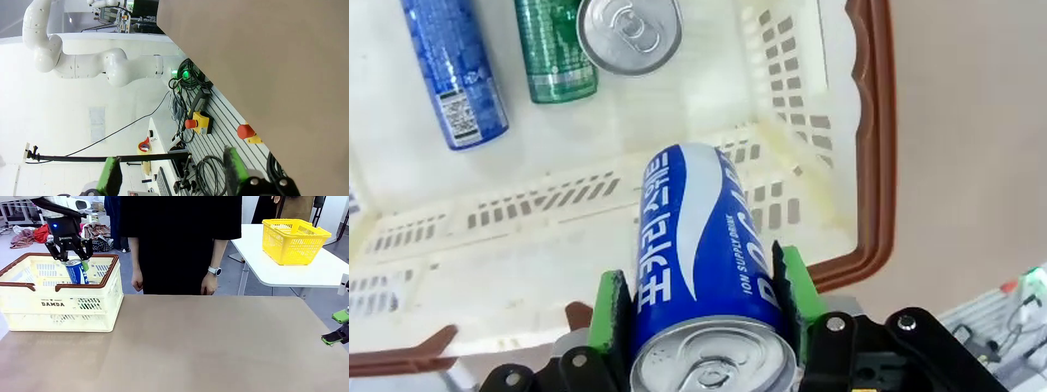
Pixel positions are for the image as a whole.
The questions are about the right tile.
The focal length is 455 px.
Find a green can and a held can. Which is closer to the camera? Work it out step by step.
Green can: pixel (551, 6), depth: about 27.8 cm
Held can: pixel (699, 258), depth: about 13.2 cm
Depths: 13.2 < 27.8
Closer to the camera: held can
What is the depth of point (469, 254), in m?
0.285
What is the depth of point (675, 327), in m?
0.113
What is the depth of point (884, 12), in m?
0.153
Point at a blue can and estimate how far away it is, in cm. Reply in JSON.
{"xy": [455, 56], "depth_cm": 28.0}
